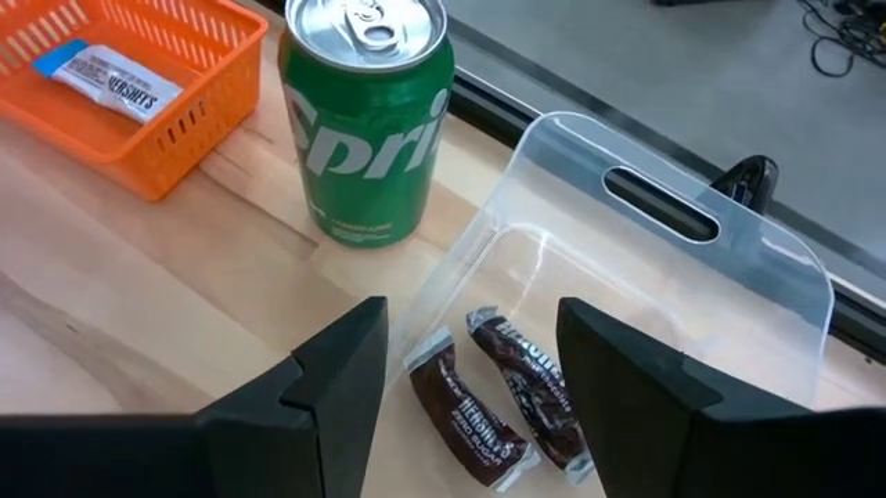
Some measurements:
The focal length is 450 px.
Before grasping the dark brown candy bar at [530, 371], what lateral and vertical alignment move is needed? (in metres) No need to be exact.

Right by 0.03 m, down by 0.07 m

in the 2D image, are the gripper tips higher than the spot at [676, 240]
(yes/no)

No

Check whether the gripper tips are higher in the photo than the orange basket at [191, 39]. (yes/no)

No

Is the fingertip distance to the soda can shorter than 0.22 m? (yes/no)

Yes

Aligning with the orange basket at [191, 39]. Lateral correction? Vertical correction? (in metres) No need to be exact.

Left by 0.16 m, up by 0.08 m

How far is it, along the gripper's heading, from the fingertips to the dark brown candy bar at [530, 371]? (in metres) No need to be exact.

Approximately 0.08 m

